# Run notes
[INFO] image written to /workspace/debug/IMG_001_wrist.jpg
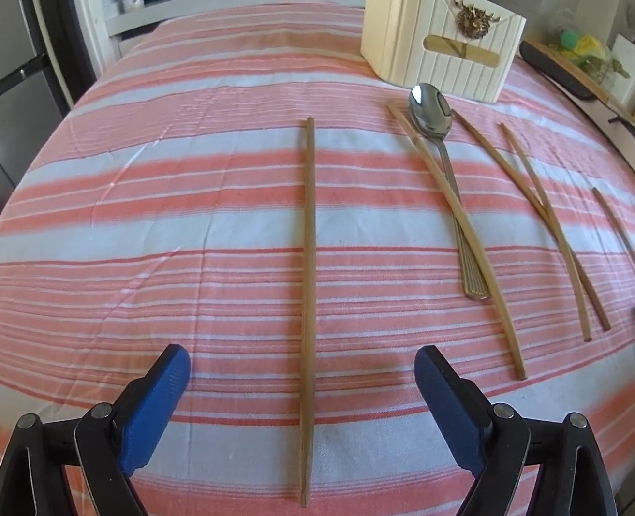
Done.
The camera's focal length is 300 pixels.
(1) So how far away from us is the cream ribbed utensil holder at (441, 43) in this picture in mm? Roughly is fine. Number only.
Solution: 220
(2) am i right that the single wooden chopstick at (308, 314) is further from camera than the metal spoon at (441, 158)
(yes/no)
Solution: no
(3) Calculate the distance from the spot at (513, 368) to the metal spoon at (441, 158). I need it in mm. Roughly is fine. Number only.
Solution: 151
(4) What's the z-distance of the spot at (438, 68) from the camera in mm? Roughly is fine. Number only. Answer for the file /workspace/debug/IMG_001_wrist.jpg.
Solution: 244
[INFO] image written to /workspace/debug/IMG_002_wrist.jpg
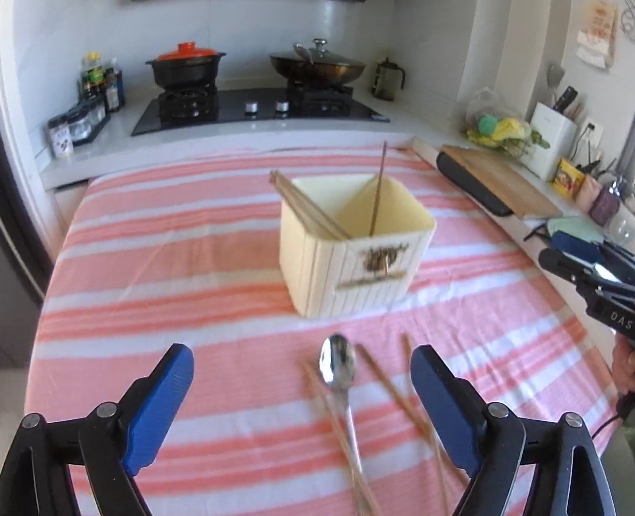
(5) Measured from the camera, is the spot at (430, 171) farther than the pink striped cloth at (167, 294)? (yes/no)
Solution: yes
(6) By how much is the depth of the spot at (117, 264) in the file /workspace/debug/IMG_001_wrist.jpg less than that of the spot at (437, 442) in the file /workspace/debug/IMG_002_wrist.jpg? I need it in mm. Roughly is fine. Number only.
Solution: 120
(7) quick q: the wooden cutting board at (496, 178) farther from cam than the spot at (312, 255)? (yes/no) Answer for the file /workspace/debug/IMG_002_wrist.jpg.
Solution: yes
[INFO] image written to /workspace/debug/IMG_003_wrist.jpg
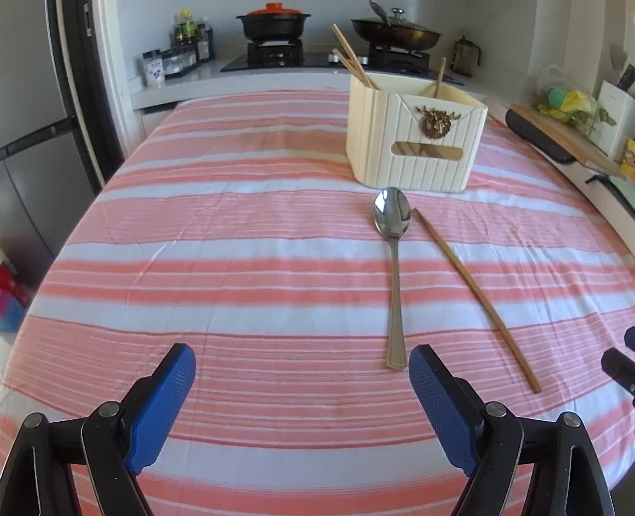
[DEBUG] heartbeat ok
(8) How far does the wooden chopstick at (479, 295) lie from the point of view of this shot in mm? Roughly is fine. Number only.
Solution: 243
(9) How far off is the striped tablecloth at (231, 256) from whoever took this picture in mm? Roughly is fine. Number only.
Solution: 267
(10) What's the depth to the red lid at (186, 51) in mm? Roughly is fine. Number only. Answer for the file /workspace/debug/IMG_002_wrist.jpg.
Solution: 654
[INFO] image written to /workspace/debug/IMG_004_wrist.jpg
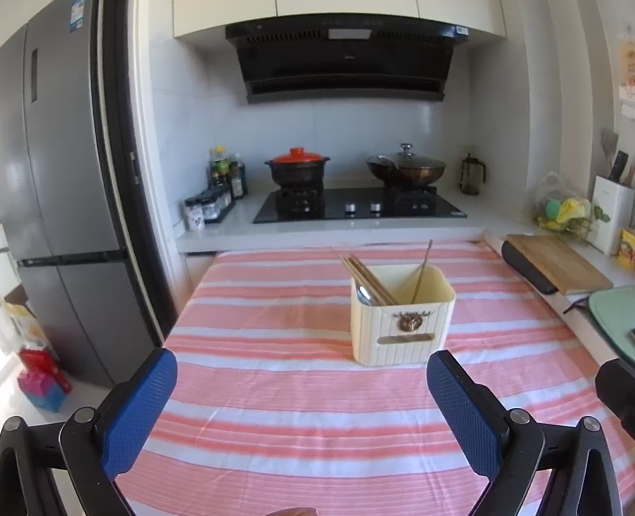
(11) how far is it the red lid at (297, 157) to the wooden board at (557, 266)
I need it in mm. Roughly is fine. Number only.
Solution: 925
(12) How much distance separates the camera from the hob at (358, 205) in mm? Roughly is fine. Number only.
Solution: 1092
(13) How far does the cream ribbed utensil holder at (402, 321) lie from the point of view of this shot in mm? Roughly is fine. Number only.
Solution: 429
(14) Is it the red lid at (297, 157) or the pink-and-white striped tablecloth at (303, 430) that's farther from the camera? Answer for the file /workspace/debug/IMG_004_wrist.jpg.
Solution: red lid
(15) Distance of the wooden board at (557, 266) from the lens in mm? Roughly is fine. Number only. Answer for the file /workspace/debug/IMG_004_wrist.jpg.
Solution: 583
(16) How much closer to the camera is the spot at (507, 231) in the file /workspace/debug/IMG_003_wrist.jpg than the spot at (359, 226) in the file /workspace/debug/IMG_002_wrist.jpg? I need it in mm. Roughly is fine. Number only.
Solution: 103
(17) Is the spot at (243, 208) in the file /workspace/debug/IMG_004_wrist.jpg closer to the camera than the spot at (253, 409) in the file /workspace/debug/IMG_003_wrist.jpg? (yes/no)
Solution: no
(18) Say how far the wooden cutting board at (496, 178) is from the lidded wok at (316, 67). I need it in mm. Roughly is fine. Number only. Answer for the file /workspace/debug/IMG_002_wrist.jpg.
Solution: 574
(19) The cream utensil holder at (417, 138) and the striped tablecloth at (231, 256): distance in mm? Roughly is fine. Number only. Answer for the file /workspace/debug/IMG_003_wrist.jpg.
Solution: 241
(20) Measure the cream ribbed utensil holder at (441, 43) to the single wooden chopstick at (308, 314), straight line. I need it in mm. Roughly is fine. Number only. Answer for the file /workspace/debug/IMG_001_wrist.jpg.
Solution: 283
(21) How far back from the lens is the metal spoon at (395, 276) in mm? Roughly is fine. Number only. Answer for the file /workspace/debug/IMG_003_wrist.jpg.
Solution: 258
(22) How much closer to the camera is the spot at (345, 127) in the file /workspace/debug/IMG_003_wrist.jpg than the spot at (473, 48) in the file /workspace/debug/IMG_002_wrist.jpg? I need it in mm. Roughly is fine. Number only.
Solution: 218
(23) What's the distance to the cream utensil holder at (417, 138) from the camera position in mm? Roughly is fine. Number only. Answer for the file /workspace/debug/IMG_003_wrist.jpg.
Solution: 311
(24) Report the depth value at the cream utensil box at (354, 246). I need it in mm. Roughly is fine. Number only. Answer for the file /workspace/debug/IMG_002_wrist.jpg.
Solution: 289
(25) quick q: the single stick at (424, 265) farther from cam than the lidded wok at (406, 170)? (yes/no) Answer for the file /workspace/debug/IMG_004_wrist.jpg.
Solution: no
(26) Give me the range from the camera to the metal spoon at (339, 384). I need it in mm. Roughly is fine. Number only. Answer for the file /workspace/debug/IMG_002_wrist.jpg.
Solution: 296
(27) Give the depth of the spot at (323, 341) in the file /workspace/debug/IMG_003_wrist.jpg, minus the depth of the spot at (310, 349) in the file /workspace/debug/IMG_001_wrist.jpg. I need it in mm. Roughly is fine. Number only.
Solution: 90
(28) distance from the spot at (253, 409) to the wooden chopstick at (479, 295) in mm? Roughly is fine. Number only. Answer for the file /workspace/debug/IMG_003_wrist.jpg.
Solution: 212
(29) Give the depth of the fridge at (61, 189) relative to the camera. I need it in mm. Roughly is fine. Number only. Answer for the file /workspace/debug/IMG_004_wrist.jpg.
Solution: 748
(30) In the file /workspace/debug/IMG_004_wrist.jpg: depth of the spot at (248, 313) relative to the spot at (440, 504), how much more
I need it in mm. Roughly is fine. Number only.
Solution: 376
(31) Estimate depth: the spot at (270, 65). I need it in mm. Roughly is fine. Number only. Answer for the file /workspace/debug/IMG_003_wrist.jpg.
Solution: 740
